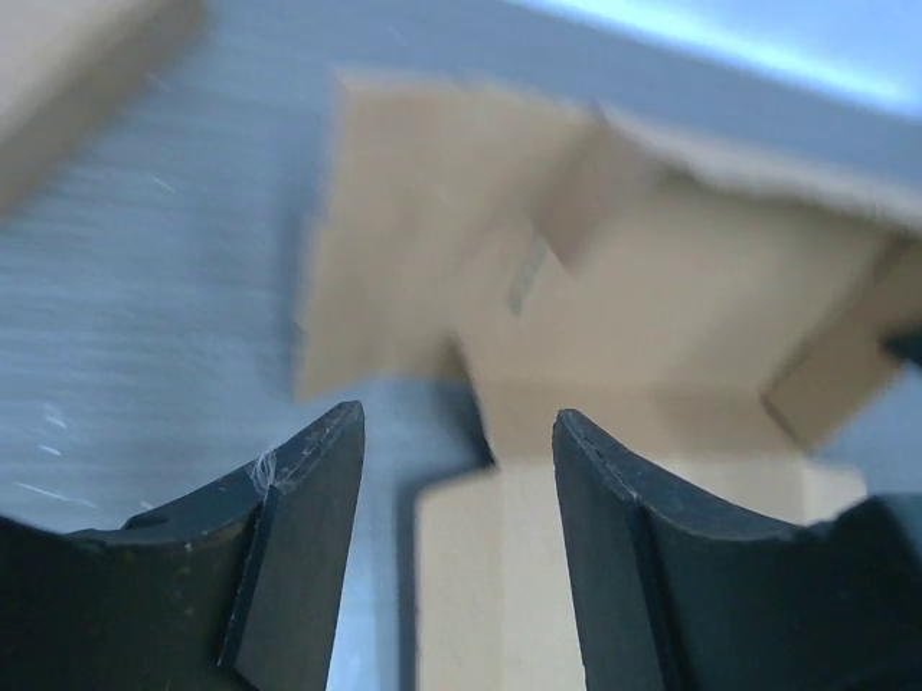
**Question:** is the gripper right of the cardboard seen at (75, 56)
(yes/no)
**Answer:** Yes

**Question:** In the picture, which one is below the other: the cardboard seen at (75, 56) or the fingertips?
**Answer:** In the picture, the fingertips are below the cardboard seen at (75, 56).

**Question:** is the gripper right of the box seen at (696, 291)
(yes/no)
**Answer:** No

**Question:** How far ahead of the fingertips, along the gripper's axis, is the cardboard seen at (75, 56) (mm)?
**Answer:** Looks like 206 millimetres.

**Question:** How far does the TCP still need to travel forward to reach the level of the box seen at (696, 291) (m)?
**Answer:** 0.17 metres or so.

